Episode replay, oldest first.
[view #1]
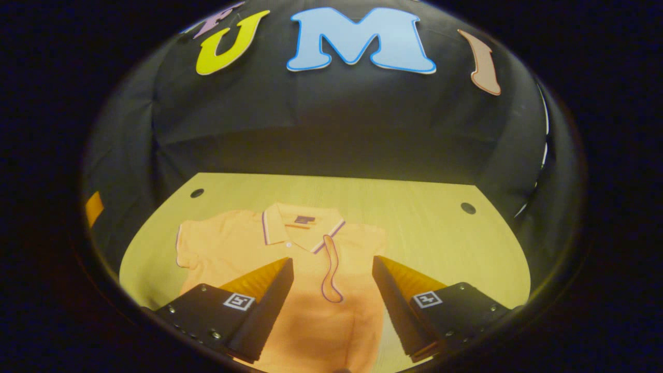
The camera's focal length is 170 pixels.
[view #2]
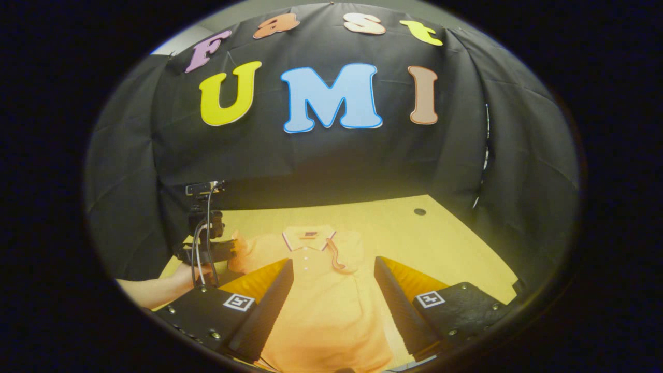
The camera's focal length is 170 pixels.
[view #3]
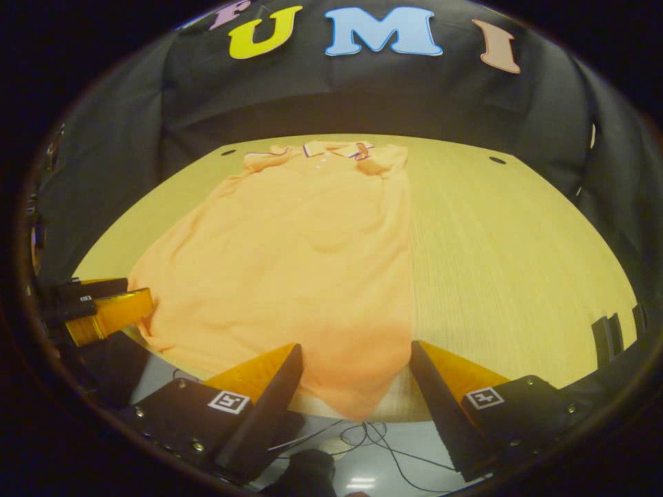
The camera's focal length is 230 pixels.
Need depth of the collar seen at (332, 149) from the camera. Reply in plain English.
The distance from the camera to the collar seen at (332, 149) is 48.6 centimeters.

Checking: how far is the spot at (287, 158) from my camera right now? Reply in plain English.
The distance from the camera to the spot at (287, 158) is 43.3 centimeters.

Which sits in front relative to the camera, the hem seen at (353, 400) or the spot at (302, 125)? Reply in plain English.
Between the hem seen at (353, 400) and the spot at (302, 125), the one more in the foreground is the hem seen at (353, 400).

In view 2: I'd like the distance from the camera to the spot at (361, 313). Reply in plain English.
The spot at (361, 313) has a depth from the camera of 25.2 centimeters.

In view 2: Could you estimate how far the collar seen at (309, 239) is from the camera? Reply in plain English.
Looking through the camera, the collar seen at (309, 239) is about 50.3 centimeters away.

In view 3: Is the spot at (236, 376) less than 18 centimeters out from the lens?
yep

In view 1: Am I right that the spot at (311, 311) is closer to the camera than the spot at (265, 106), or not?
yep

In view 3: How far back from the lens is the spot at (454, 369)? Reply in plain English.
In camera coordinates, the spot at (454, 369) has a depth of 9.0 centimeters.

